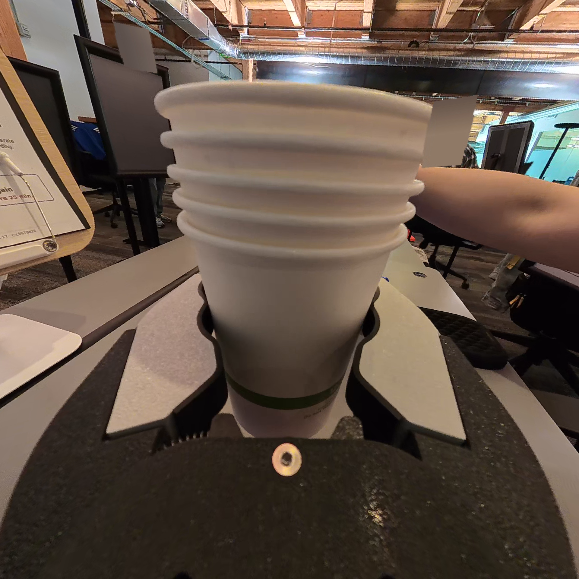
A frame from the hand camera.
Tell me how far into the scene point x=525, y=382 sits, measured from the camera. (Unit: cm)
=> Looks like 130.8cm.
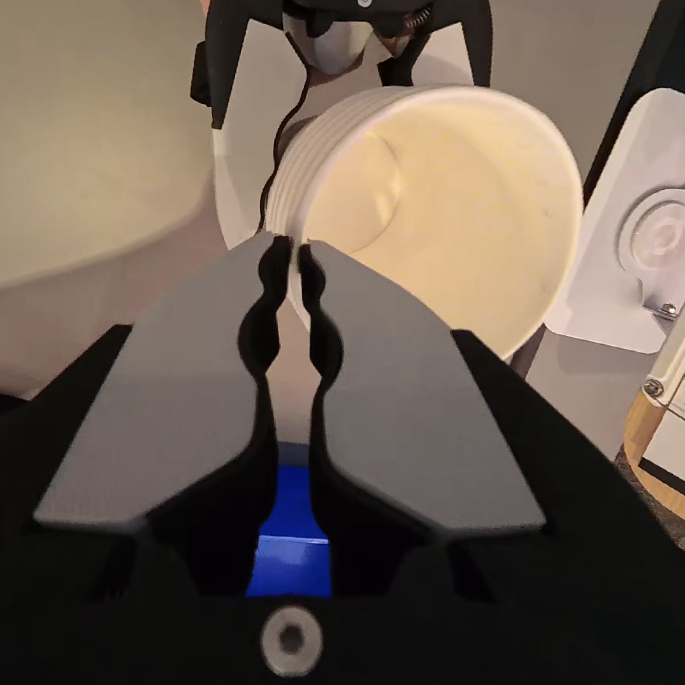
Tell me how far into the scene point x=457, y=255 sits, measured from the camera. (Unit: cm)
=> Looks like 18.6cm.
